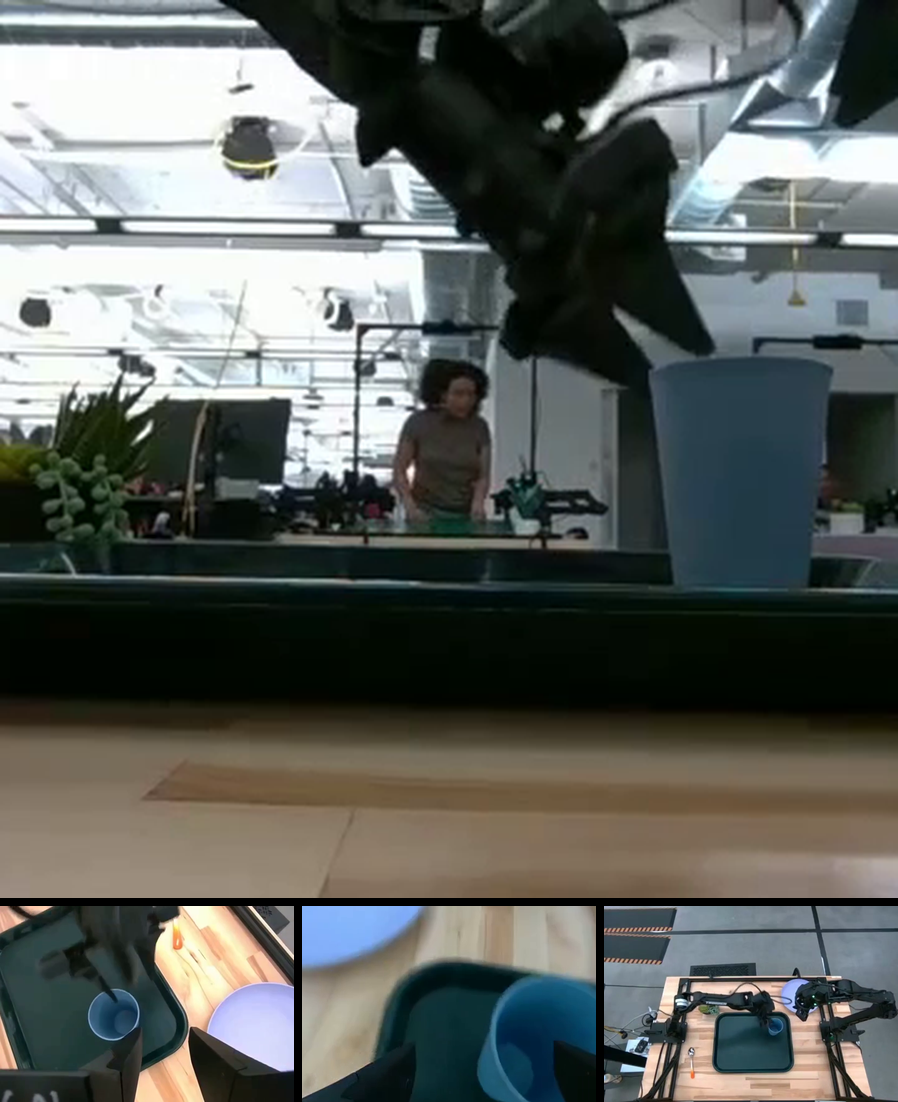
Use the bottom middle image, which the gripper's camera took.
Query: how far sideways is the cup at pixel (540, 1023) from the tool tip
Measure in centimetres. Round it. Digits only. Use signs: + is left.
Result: -5
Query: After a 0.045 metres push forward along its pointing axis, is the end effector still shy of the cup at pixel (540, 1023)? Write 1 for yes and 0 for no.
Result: 1
